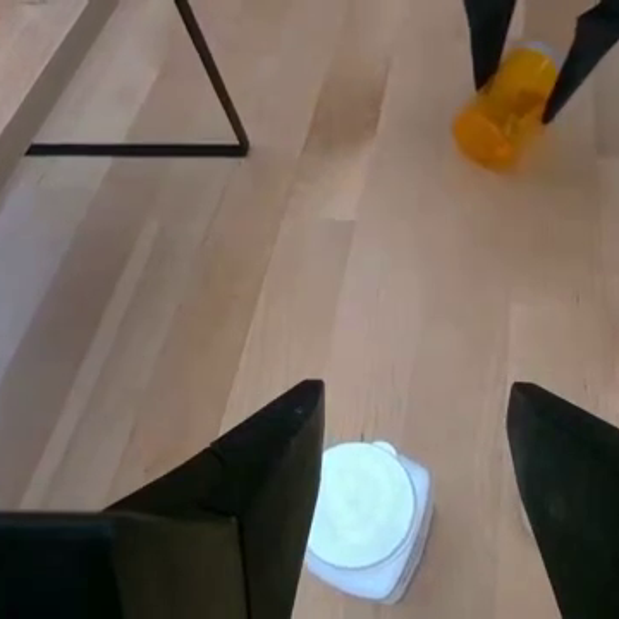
**What forward distance along the gripper's pointing direction separates the fingertips from the white-capped white bottle seen at (363, 518), in millimeters? Reply in plain English.**
Approximately 49mm.

**on the wrist cam picture how far up or down is the white-capped white bottle seen at (363, 518) from where the fingers aim
Measure in millimeters. Reply in plain English.**
Looks like 66mm down.

**Relative to my fingertips, how far to the side is the white-capped white bottle seen at (363, 518), in millimeters? Reply in plain English.**
12mm left to line up with the white-capped white bottle seen at (363, 518).

